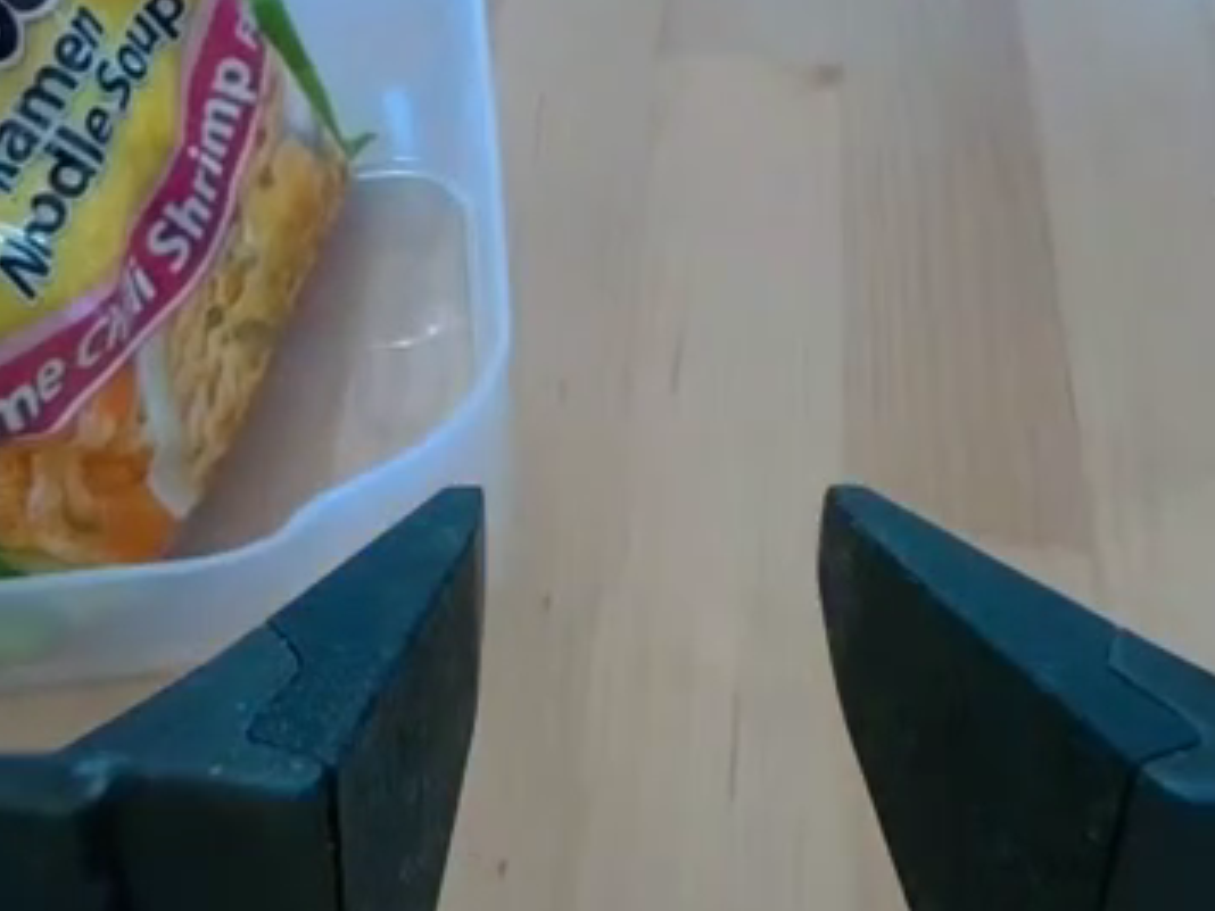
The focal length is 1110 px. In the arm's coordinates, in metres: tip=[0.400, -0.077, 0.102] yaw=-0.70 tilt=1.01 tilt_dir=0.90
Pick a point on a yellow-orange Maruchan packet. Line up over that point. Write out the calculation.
Yellow-orange Maruchan packet: pixel (1, 257)
Where the gripper would land: (631, 811)
Error right in the image ≈ -0.095 m
Error up in the image ≈ 0.060 m
Image right, in the arm's axes = (cos(yaw), sin(yaw)) = (cos(-0.70), sin(-0.70)) = (0.765, -0.644)
Image up, in the arm's axes = (-sin(yaw), cos(yaw)) = (0.644, 0.765)
Move = error right × image right + error up × image up = -0.095 × (0.765, -0.644) + 0.060 × (0.644, 0.765) = (-0.034, 0.107) m
New position = tip + move = (0.400, -0.077) + (-0.034, 0.107) = (0.366, 0.030) m
Length of the move = √((-0.034)² + 0.107²) = 0.112 m
Lined up already (within 0.02 m)? 0.112 ≥ 0.02, so no
